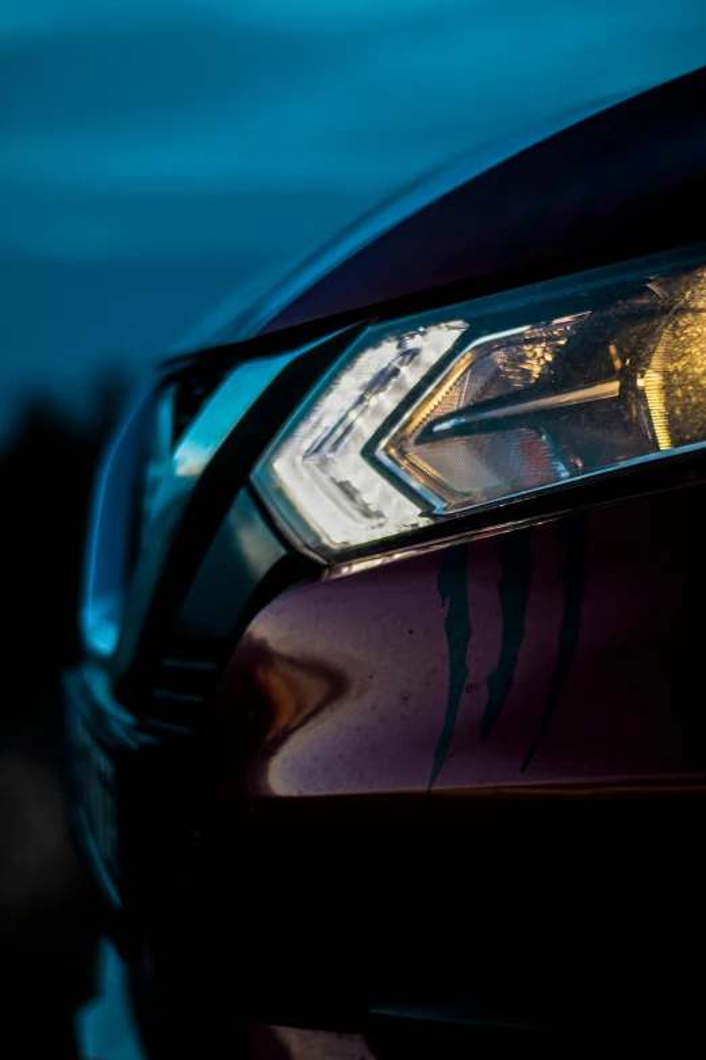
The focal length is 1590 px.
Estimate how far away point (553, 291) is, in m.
0.99
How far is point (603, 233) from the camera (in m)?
0.97
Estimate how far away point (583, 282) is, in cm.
98.0
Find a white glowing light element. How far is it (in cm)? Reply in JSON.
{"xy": [344, 437], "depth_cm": 102.1}
